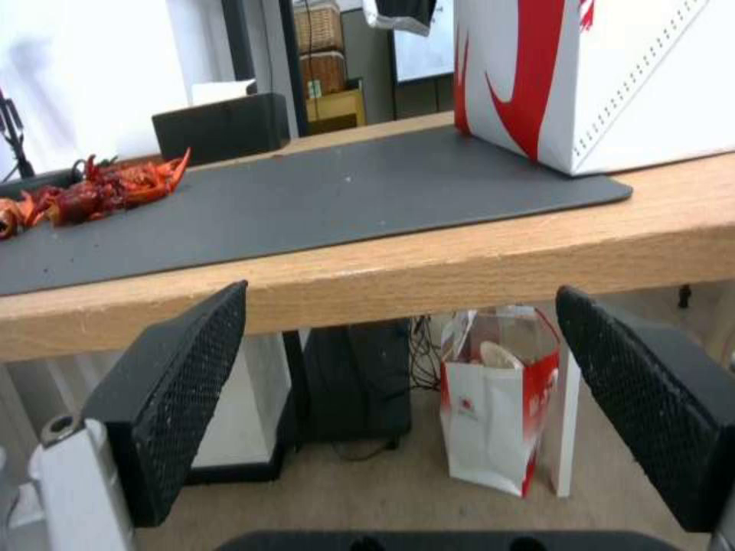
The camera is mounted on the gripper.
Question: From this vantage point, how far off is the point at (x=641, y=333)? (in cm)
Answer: 8.9 cm

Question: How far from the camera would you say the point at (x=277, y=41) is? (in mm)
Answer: 1368 mm

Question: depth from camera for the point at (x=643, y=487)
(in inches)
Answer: 40.0 in

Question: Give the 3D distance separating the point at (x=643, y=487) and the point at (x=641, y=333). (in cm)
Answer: 123.2 cm

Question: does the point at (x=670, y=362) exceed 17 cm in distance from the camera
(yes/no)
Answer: no

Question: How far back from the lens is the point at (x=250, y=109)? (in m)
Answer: 0.674 m

